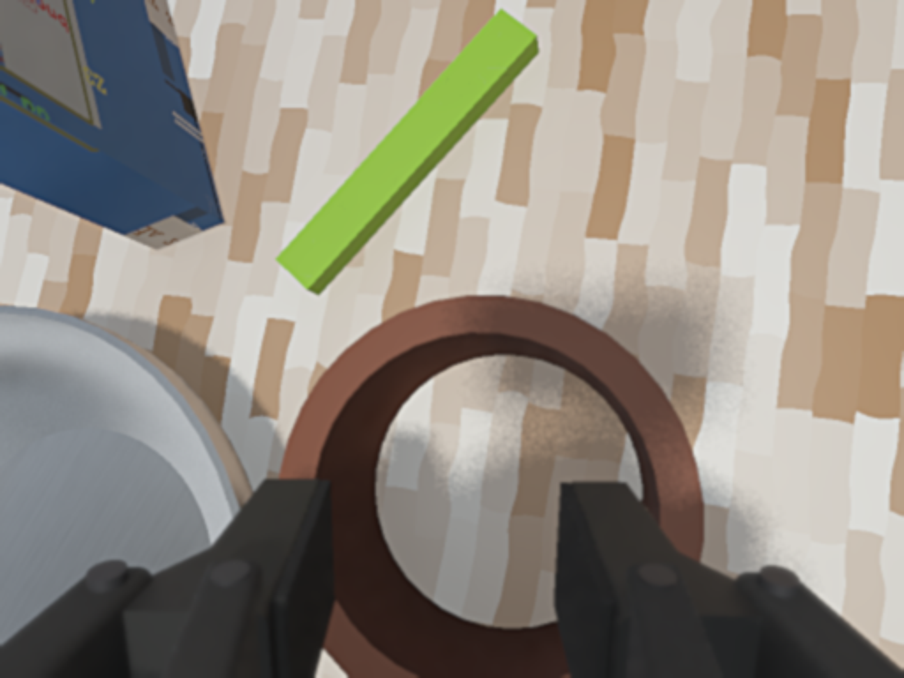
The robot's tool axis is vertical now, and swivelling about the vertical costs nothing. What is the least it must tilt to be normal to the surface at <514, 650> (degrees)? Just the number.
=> 90
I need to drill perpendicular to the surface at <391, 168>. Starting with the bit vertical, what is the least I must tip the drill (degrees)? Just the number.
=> 0
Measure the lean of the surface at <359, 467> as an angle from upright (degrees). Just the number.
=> 0
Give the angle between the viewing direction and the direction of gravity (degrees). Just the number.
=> 14
